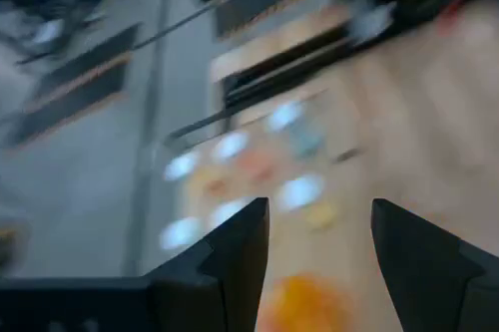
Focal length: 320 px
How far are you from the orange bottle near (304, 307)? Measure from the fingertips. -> Approximately 13.1 centimeters
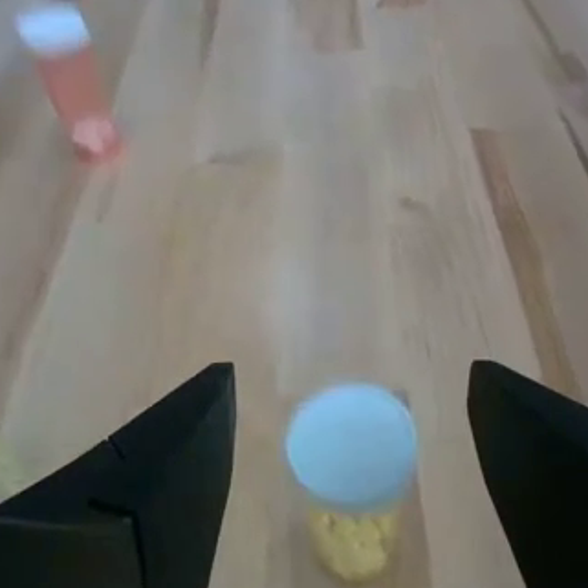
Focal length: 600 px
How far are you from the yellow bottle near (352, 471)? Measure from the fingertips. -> Approximately 1.6 centimeters
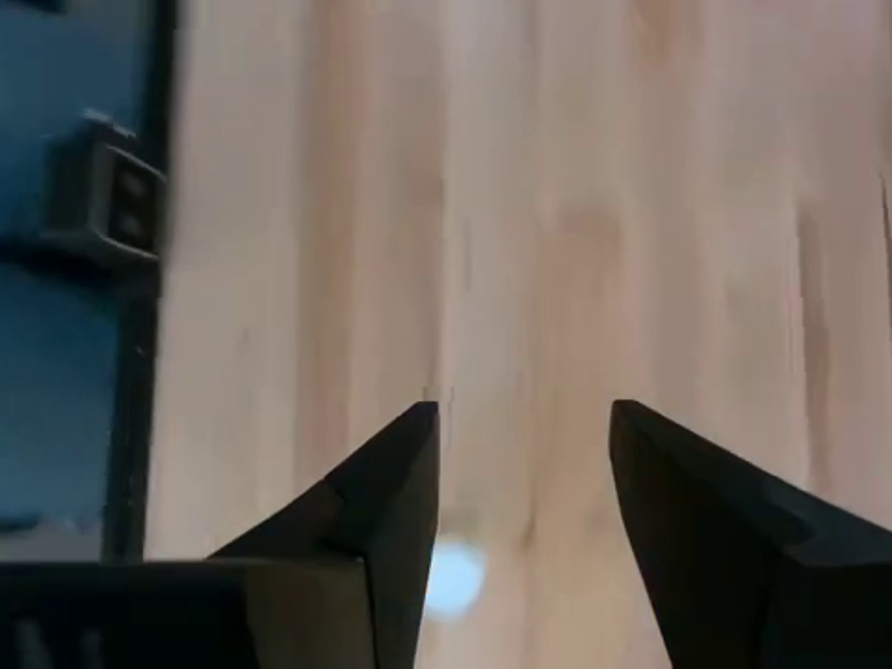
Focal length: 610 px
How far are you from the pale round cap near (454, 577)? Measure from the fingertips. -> Approximately 20.2 centimeters
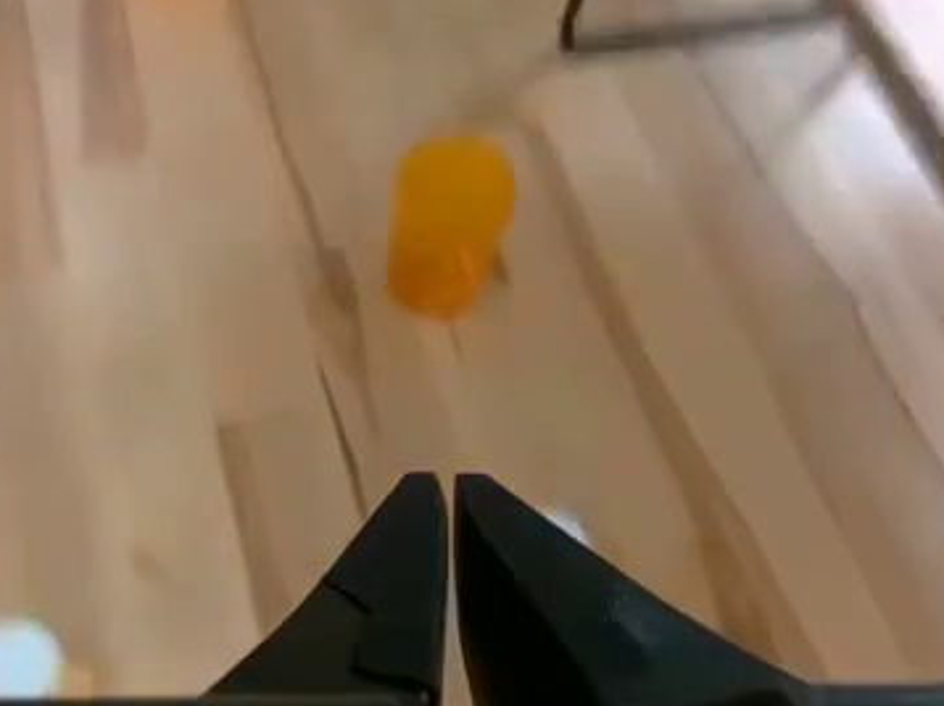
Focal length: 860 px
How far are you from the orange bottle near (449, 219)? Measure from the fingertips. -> Approximately 21.1 centimeters
